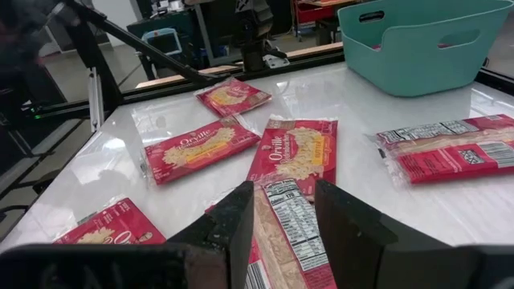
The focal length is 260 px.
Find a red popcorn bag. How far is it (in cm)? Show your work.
Position in the image: (185, 153)
Opposite edges: (149, 167), (249, 130)
Apparent size = √((249 − 149)² + (167 − 130)²) = 107 px
True size ≈ 15.5 cm
Distance = focal length × true size / apparent size = 260 × 15.5 / 107 = 37.7 cm
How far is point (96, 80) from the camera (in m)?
0.575
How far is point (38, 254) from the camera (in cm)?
3.5
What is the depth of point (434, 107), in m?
0.396
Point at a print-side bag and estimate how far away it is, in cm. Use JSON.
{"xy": [454, 149], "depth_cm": 28.9}
